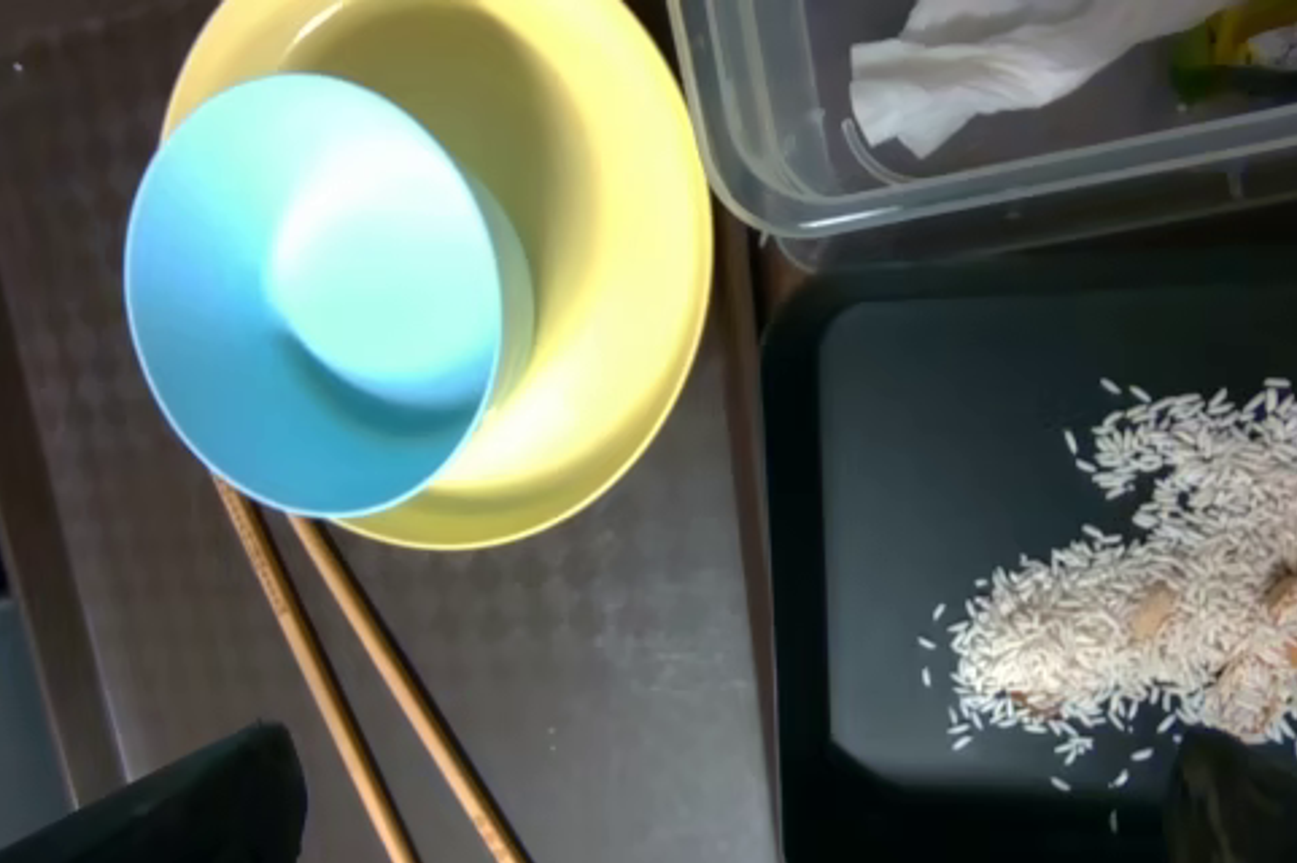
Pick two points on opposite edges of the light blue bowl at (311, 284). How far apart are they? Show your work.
Physical span ≈ 12.1 cm
Opposite edges: (314, 76), (314, 516)
Apparent span = 516 − 76 = 440 px
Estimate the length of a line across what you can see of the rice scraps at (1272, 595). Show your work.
Physical span ≈ 10.3 cm
Opposite edges: (1268, 381), (1275, 739)
Apparent span = √((1275 − 1268)² + (739 − 381)²) = 358 px
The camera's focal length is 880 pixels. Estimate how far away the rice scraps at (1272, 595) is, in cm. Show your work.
Distance = focal length × physical span / apparent span = 880 × 10.3 / 358 = 25.3 cm
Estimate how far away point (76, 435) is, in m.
0.329
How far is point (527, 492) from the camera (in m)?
0.284
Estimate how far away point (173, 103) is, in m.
0.269
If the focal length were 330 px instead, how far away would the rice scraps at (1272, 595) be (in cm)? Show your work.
Distance = focal length × physical span / apparent span = 330 × 10.3 / 358 = 9.5 cm
